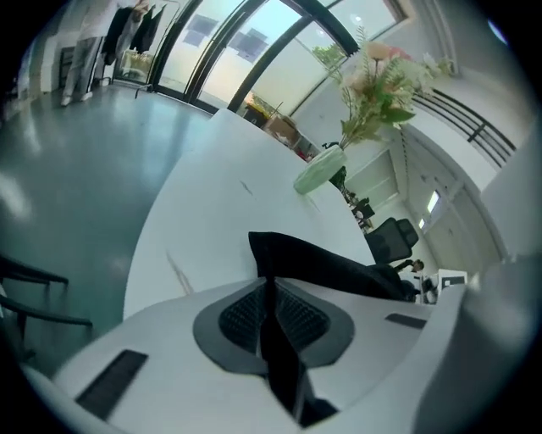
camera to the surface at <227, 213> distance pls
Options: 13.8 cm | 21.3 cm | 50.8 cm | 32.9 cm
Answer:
13.8 cm
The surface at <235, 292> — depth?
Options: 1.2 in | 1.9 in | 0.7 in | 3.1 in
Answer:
3.1 in
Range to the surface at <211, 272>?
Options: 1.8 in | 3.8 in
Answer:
3.8 in
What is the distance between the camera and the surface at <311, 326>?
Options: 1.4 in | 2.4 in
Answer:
2.4 in
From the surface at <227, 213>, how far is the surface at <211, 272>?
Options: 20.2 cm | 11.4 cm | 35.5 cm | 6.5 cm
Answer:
6.5 cm
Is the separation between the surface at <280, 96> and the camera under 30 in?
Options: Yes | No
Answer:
No
